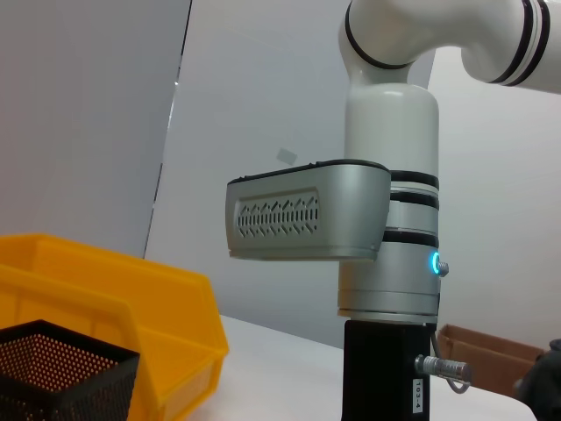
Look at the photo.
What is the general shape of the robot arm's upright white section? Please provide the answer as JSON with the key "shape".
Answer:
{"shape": "cylindrical"}
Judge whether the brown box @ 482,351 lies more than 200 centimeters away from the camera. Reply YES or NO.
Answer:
YES
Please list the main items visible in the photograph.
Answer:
Robot arm, yellow bin, black mesh container, brown box, white table
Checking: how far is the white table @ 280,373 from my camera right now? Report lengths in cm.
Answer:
About 62.9 centimeters from the camera.
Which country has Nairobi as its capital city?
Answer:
Nairobi is the capital city of Kenya.
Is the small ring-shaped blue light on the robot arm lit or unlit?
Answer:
Lit
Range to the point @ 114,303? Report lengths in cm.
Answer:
It's about 36.1 centimeters away.
